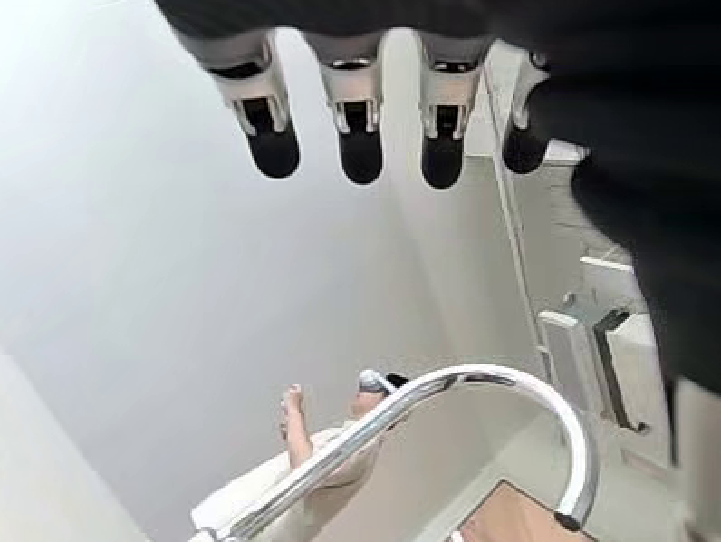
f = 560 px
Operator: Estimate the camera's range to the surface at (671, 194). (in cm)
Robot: 6.2 cm.
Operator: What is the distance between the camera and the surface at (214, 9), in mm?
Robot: 91 mm.
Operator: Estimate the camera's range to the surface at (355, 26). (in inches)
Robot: 3.6 in.
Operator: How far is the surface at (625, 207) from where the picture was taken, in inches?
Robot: 2.6 in.
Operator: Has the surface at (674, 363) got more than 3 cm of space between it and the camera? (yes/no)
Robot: Yes.
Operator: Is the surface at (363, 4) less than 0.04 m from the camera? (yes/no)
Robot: No.
